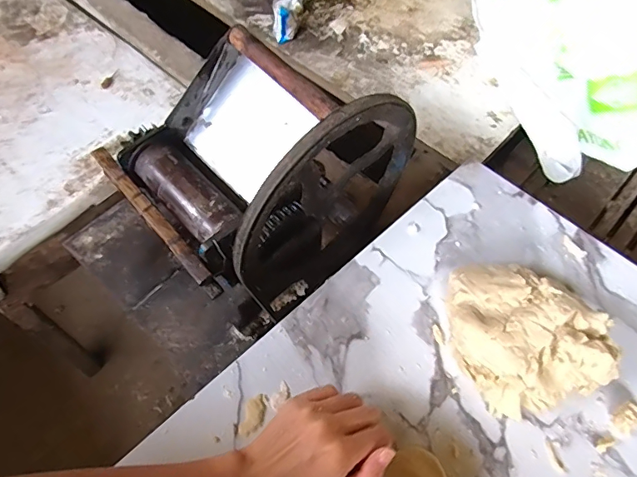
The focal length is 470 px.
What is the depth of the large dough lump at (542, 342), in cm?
40.4
